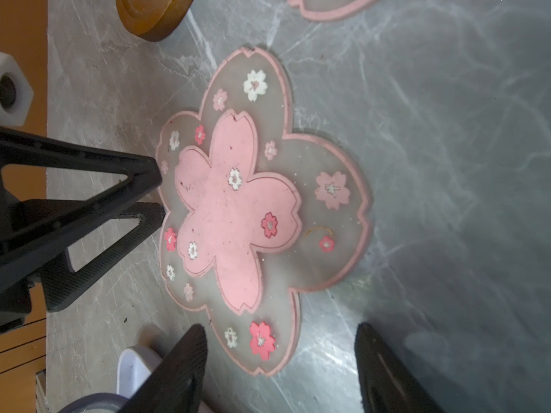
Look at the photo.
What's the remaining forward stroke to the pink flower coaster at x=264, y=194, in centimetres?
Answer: approx. 4.8 cm
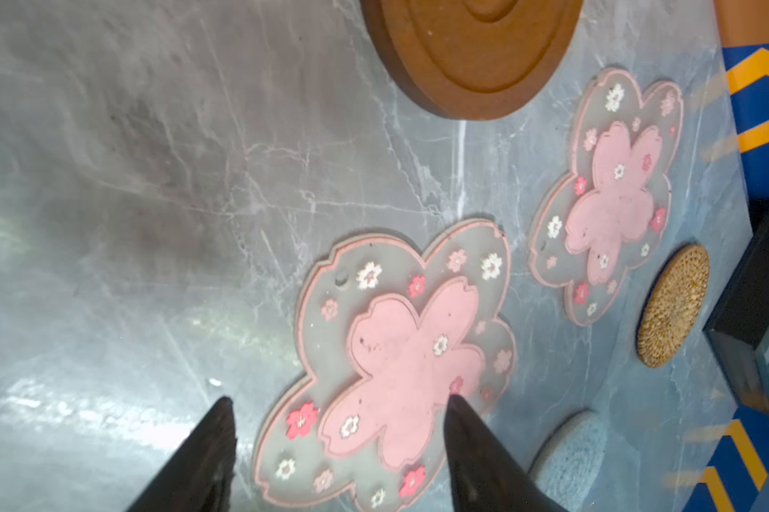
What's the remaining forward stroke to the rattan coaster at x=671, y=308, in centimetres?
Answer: approx. 17.5 cm
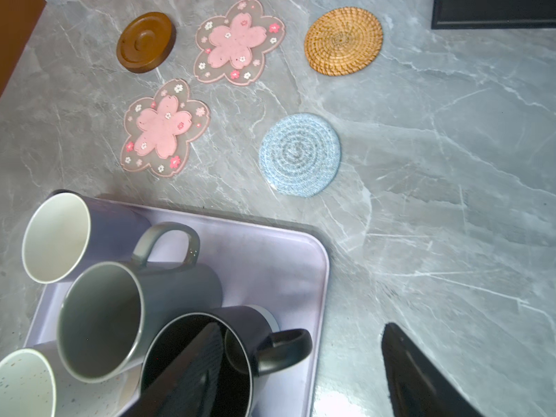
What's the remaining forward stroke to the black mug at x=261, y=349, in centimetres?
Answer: approx. 4.9 cm
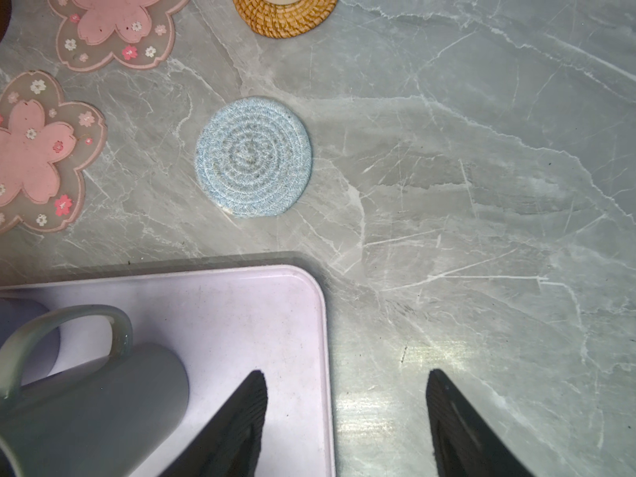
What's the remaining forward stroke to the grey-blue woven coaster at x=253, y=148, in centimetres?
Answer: approx. 18.7 cm
